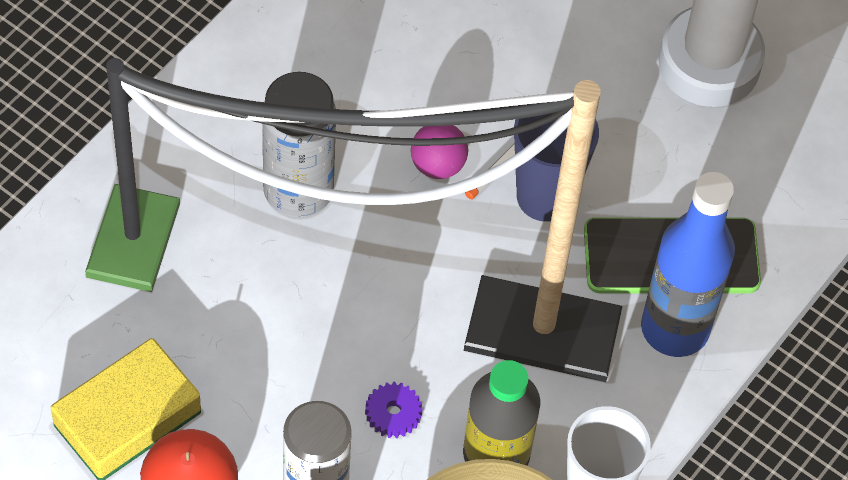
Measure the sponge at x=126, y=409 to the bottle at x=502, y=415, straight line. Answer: About 31 centimeters.
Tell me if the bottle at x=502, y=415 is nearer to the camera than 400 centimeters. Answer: Yes.
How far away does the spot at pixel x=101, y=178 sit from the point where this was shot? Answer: About 226 centimeters.
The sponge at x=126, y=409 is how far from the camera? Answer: About 211 centimeters.
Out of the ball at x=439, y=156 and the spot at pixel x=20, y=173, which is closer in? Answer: The ball at x=439, y=156.
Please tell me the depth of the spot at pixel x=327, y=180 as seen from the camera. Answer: About 222 centimeters.
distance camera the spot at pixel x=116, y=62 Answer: About 199 centimeters.
